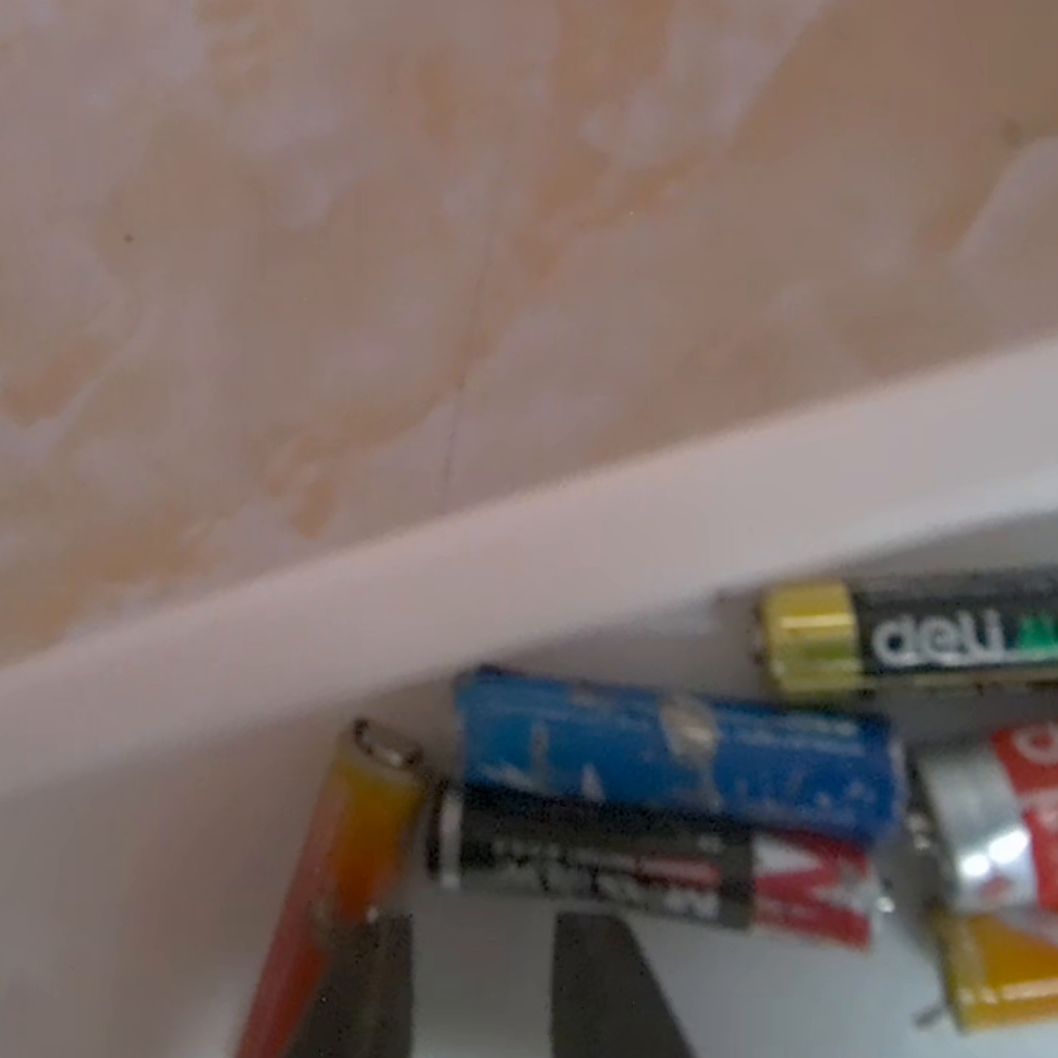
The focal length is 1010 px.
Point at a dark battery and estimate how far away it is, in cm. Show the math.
Pixel: (702, 870)
Opposite edges: (425, 829), (878, 897)
Size in pixels = √((878 - 425)² + (897 - 829)²) = 458 px
Physical size ≈ 4.3 cm
Depth = focal length · physical size / size in pixels = 1010 · 4.3 / 458 = 9.5 cm
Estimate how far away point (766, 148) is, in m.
0.11
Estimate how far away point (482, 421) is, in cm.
11.1
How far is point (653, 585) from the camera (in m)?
0.11
